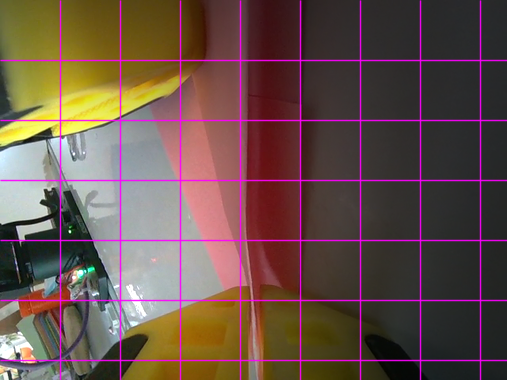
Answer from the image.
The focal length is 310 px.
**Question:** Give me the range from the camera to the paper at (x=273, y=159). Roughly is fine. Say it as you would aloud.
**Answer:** eight centimetres

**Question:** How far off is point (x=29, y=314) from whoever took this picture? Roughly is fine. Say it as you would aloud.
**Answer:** seventy-three centimetres

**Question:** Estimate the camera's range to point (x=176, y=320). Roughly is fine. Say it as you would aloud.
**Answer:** seven centimetres

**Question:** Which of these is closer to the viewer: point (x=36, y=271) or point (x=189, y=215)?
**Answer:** point (x=189, y=215)

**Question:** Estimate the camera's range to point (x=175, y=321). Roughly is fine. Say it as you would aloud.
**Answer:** seven centimetres

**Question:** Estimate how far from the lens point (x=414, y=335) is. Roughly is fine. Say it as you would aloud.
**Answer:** six centimetres

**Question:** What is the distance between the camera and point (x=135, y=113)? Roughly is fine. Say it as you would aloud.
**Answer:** seventeen centimetres

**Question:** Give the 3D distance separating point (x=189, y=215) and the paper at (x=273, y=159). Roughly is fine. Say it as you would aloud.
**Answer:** seven centimetres

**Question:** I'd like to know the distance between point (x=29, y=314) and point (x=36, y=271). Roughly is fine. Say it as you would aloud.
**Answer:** forty-eight centimetres

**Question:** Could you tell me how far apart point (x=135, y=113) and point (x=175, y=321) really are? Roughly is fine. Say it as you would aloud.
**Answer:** thirteen centimetres

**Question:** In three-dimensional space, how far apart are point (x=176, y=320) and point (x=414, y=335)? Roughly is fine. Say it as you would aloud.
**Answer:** five centimetres

